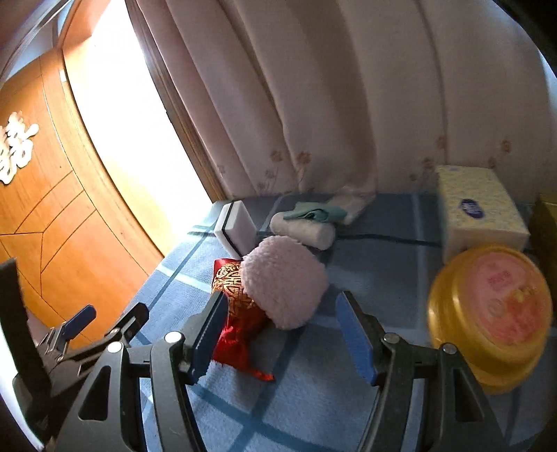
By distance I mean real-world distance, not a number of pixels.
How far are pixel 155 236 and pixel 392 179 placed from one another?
3.637ft

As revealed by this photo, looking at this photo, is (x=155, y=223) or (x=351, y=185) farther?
(x=155, y=223)

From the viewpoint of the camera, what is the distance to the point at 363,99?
0.629 ft

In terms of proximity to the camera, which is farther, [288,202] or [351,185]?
[288,202]

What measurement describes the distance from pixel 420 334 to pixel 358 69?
0.26 meters

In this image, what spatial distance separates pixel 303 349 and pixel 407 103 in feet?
0.86

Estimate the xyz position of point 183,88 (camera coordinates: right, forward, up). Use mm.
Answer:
(-135, 232, 214)

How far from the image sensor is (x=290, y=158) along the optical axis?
10.89 inches

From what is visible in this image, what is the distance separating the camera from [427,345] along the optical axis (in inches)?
4.47

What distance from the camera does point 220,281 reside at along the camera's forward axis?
0.630ft

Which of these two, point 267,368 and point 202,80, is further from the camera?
point 202,80

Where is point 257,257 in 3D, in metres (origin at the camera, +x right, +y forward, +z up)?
(-0.016, 0.166, -0.015)

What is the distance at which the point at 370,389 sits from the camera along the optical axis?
10.9cm

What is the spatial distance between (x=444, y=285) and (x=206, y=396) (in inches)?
7.85

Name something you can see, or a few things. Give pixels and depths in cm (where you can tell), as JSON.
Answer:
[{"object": "yellow tub", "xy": [487, 313]}, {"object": "red embroidered pouch", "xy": [233, 313]}, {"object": "white sponge", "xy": [235, 226], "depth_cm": 23.2}]

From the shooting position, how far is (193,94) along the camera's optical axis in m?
0.24

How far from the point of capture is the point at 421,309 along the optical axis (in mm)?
137

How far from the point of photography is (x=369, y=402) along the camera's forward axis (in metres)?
0.10
